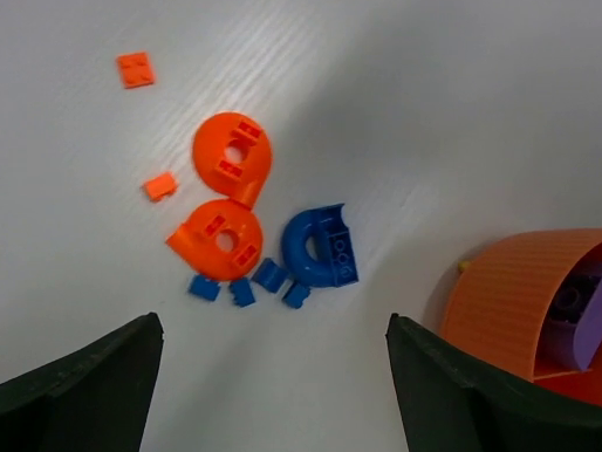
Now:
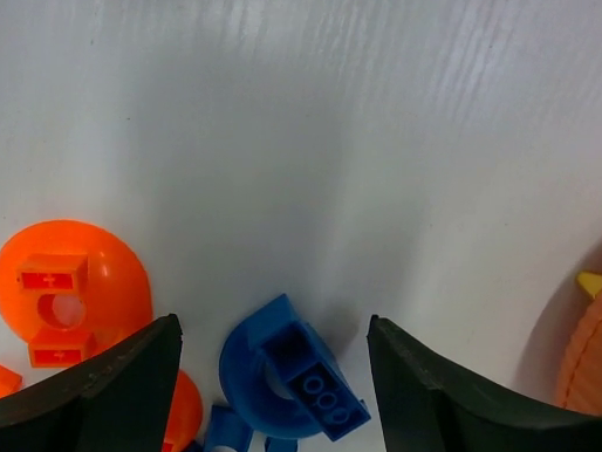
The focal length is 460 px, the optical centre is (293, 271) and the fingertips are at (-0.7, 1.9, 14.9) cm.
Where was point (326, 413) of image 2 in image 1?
[340, 267]
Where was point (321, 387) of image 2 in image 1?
[343, 248]
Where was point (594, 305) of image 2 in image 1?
[463, 274]
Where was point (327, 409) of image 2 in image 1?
[342, 264]
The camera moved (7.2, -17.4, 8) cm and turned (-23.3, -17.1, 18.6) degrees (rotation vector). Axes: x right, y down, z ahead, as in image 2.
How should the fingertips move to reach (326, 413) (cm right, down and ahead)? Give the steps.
Match in image 1: (340, 267)
Lens distortion: small
Without the rotation = (340, 267) rotated by (23.3, 17.1, -18.6) degrees = (461, 17)
Disparity in y = 17 - 413 = -396 px
Pixels from centre = 17 - 271 = -254 px
Depth = (focal length × move down - pixels from centre × move ahead) / disparity = (460 × (-17.4) - (-254) × 8) / (-396) = (-8004 - (-2032)) / (-396) = -5972 / (-396) = 15.1 cm
Right of the camera = (x - centre x) × depth / focal length = (326 - 293) × 15.1 / 460 = 1.1 cm
Down from the camera = (y - centre y) × depth / focal length = (413 - 271) × 15.1 / 460 = 4.7 cm
From the fingertips = (right, down, depth) - fingertips = (1.1, 4.7, 15.1) - (-0.7, 1.9, 14.9) = (1.8, 2.8, 0.2) cm
Would closing now pinch that exact spot? no
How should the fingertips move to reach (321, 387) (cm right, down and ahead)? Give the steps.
Match in image 1: (343, 248)
Lens distortion: small
Without the rotation = (343, 248) rotated by (23.3, 17.1, -18.6) degrees = (459, -9)
Disparity in y = -9 - 387 = -396 px
Pixels from centre = -9 - 271 = -280 px
Depth = (focal length × move down - pixels from centre × move ahead) / disparity = (460 × (-17.4) - (-280) × 8) / (-396) = (-8004 - (-2240)) / (-396) = -5764 / (-396) = 14.6 cm
Right of the camera = (x - centre x) × depth / focal length = (321 - 293) × 14.6 / 460 = 0.9 cm
Down from the camera = (y - centre y) × depth / focal length = (387 - 271) × 14.6 / 460 = 3.7 cm
From the fingertips = (right, down, depth) - fingertips = (0.9, 3.7, 14.6) - (-0.7, 1.9, 14.9) = (1.6, 1.8, -0.3) cm
Would closing now pinch that exact spot? yes
